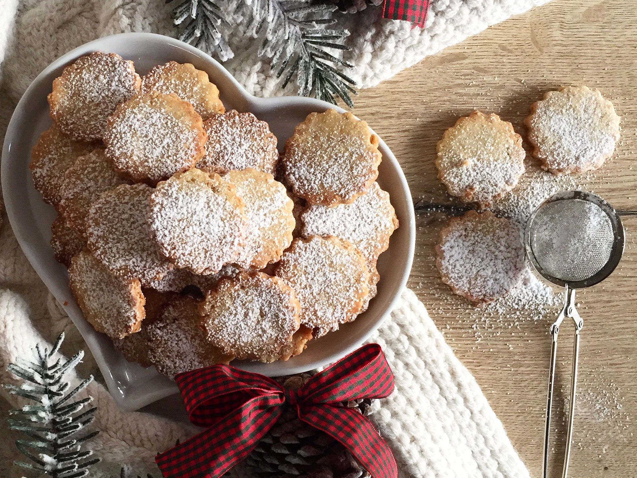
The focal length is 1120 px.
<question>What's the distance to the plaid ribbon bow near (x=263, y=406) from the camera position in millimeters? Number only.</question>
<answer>559</answer>
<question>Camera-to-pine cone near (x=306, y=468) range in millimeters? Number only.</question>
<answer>574</answer>
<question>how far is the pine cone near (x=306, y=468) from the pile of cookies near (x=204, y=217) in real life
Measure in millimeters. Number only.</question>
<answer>140</answer>
